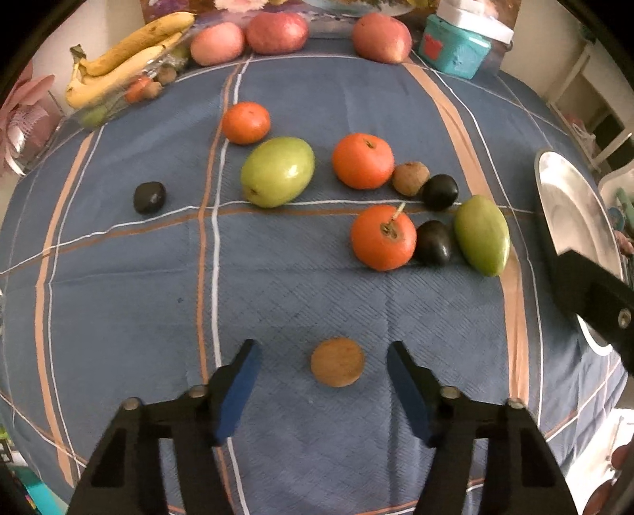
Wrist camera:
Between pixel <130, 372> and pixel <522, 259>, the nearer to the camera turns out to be pixel <130, 372>.
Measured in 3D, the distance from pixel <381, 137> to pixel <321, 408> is 19.6cm.
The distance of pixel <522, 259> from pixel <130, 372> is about 30.8cm.
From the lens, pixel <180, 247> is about 14.2cm away.
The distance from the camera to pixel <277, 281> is 13.9cm.
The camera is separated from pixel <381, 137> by 16.8cm.
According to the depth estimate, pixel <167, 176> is 15.5cm from the camera.
